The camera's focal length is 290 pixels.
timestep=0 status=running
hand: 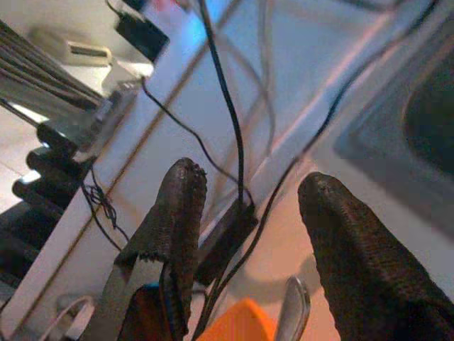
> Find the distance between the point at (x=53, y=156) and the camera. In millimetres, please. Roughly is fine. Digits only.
486
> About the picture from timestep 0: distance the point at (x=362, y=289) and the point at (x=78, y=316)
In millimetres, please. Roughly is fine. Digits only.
525
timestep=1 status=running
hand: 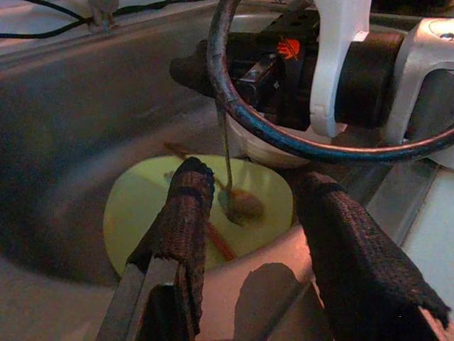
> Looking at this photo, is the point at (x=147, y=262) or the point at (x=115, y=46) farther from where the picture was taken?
point at (x=115, y=46)
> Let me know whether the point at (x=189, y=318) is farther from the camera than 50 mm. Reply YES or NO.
YES
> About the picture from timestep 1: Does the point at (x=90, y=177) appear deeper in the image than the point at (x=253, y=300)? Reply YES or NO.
YES
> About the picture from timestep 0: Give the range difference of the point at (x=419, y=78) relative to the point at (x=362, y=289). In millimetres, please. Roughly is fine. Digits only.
236
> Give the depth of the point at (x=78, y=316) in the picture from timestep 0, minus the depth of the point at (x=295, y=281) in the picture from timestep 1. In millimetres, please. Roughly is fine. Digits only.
358
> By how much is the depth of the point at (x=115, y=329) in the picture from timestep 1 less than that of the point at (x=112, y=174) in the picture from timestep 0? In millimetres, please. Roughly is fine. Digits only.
373
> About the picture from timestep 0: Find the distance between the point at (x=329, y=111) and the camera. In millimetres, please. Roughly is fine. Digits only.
398
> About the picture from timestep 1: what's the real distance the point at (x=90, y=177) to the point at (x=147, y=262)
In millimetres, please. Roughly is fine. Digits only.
365
